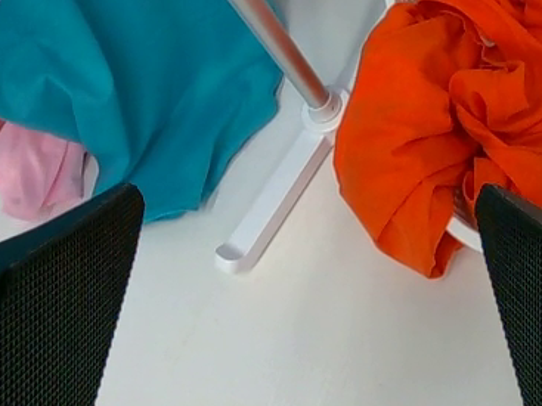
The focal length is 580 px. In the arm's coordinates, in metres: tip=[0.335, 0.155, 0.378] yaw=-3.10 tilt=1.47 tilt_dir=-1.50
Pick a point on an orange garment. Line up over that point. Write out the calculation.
Orange garment: pixel (471, 96)
Where the gripper would land: (489, 388)
Gap right in the image ~ 0.031 m, ignoring height (the point only appears left of the landing spot because of the viewpoint)
Gap up in the image ~ 0.198 m
Image right, in the arm's axes = (cos(yaw), sin(yaw)) = (cos(-3.10), sin(-3.10)) = (-0.999, -0.042)
Image up, in the arm's axes = (-sin(yaw), cos(yaw)) = (0.042, -0.999)
Move = gap right * image right + gap up * image up = 0.031 * (-0.999, -0.042) + 0.198 * (0.042, -0.999) = (-0.023, -0.199) m
Goal = tip + move = (0.335, 0.155) + (-0.023, -0.199) = (0.312, -0.044) m
Distance to move = sqrt((-0.023)**2 + (-0.199)**2) = 0.200 m
Lined up already (within 0.02 m)? 0.200 >= 0.02, so no
